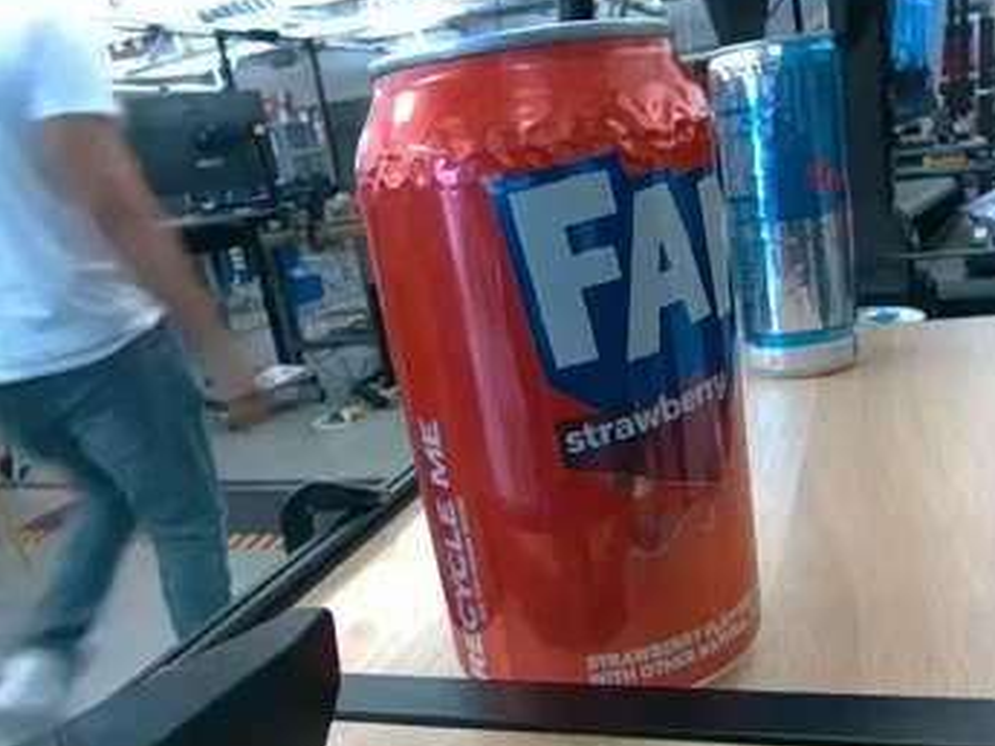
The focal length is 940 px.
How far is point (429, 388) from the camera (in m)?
0.165
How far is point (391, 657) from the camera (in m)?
0.218
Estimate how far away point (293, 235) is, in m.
4.807
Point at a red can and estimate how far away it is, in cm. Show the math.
Location: (553, 365)
Edges: (518, 31), (608, 684)
Apparent size = sqrt((608 - 518)^2 + (684 - 31)^2) = 659 px
True size ≈ 11.4 cm
Distance from the camera = focal length * true size / apparent size = 940 * 11.4 / 659 = 16.3 cm
